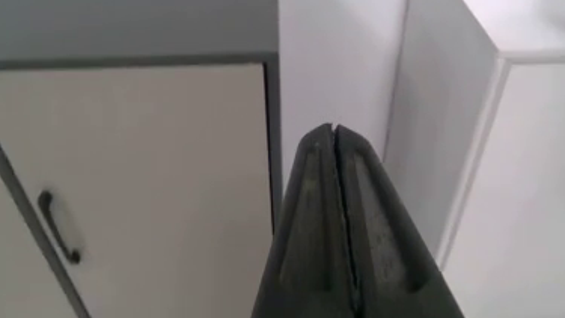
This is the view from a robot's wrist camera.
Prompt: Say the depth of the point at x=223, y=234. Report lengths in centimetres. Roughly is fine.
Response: 51 cm

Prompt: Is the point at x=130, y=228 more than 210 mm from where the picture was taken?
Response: Yes

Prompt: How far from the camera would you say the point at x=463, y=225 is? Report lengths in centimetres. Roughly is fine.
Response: 51 cm

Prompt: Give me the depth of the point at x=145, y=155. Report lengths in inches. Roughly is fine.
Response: 17 in

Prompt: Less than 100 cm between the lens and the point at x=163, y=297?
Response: Yes

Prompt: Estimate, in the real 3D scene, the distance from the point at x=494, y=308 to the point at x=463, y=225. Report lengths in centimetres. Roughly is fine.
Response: 19 cm

